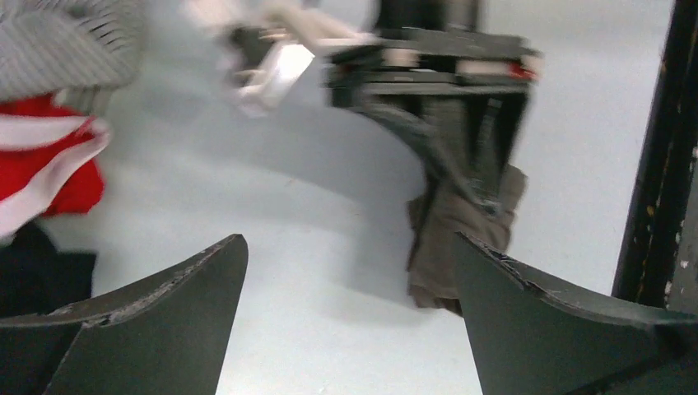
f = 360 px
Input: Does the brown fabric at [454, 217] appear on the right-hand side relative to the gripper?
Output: Yes
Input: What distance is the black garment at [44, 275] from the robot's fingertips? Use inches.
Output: 8.6 in
